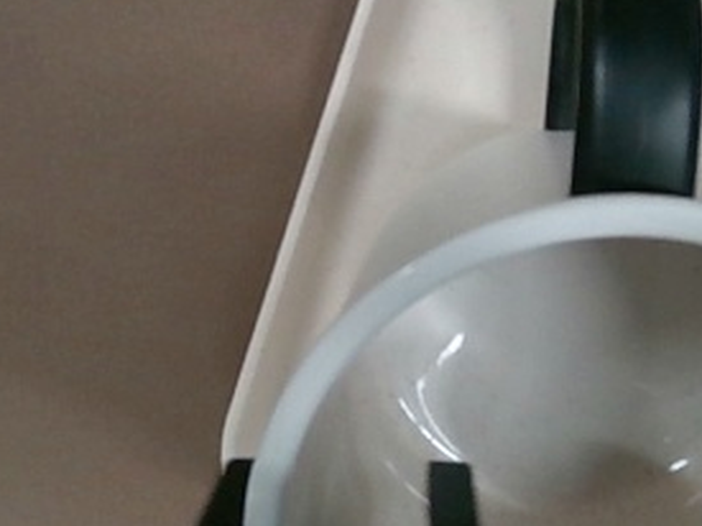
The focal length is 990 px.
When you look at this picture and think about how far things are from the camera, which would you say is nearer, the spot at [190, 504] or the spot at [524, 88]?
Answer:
spot at [524, 88]
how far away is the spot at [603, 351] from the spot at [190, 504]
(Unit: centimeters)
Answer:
10.1
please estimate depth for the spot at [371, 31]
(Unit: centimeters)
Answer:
19.2
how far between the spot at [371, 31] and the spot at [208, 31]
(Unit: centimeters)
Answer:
3.5
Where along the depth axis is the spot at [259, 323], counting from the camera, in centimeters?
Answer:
20.7
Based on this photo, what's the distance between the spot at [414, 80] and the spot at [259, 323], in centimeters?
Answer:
5.9
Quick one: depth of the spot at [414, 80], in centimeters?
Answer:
19.6
